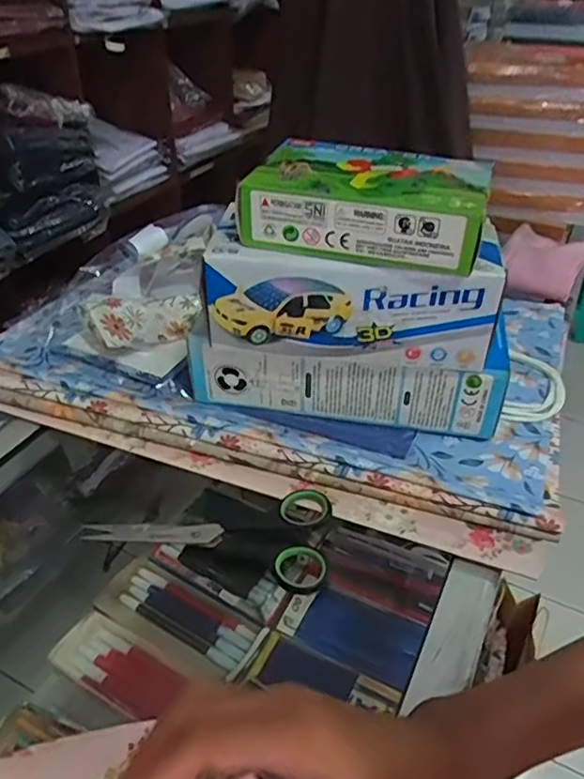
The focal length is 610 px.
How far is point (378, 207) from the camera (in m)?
0.370
